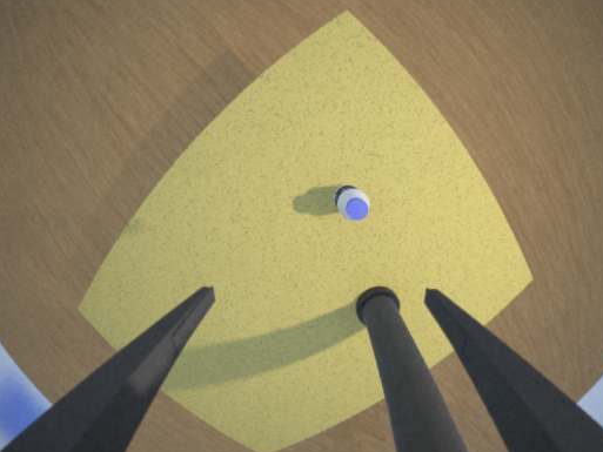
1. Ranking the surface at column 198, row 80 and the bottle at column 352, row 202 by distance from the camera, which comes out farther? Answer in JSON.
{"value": "surface at column 198, row 80"}
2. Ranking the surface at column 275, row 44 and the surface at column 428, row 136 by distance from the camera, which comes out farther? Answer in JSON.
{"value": "surface at column 275, row 44"}
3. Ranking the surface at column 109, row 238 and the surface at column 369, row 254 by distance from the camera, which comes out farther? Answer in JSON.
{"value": "surface at column 109, row 238"}
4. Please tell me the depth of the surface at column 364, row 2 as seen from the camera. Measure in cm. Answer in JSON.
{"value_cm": 112.2}
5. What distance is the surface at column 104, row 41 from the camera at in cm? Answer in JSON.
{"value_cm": 118.9}
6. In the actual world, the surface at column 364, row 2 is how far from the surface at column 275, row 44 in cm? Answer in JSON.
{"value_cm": 53.6}
